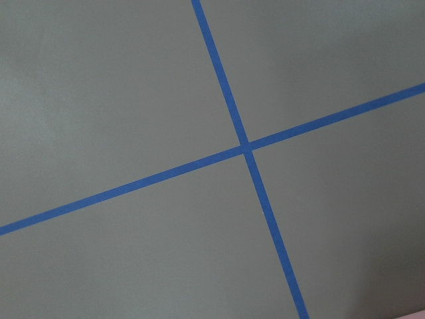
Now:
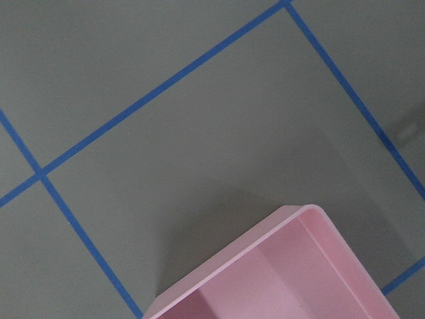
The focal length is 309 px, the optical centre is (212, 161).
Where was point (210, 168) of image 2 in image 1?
out of view
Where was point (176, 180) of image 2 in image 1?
[403, 205]
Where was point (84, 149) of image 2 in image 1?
[303, 136]
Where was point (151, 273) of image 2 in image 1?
[339, 303]
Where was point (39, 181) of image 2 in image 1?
[242, 155]
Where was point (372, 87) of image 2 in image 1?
out of view
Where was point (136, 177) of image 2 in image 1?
[355, 186]
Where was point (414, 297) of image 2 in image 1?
out of view
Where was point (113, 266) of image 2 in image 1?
[297, 280]
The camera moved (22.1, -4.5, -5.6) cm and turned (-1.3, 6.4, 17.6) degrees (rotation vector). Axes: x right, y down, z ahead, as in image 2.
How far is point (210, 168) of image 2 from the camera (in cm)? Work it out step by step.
Same point in image 1: out of view, so can't triangulate
Depth by eye ≈ 41.4 cm
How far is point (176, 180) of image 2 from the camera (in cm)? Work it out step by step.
Same point in image 1: (403, 205)
Lens distortion: small
Corrected for the turn = (403, 205) rotated by (1.3, -6.4, -17.6) degrees = (361, 145)
Shift in x = 361 − 176 = 185 px
Pixels from centre = 361 − 212 = 149 px
Depth = (focal length × move right − pixels from centre × move ahead) / shift = (309 × 22.1 − 149 × (-5.6)) / 185 = (6828.9 − (-834.4)) / 185 = 7663.3 / 185 = 41.4 cm
